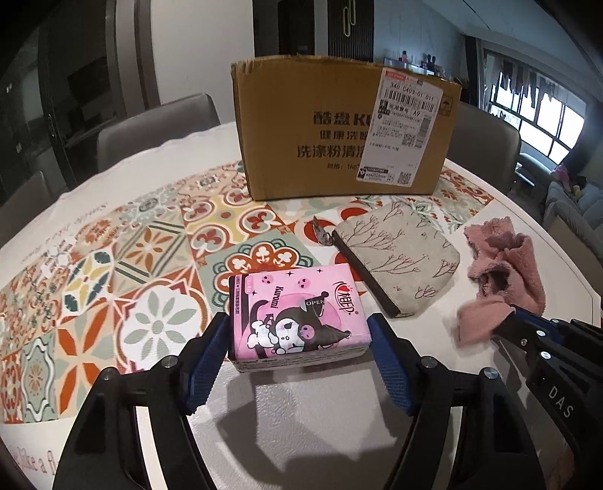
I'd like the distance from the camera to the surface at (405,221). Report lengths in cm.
18.2 cm or so.
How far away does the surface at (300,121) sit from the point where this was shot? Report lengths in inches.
It's roughly 7.2 in from the lens.
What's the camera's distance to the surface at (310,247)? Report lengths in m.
0.198 m from the camera.
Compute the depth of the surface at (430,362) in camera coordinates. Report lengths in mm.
70 mm, roughly.
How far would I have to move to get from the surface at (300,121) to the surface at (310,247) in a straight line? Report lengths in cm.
Straight line: 11.4 cm.
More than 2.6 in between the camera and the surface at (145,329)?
yep
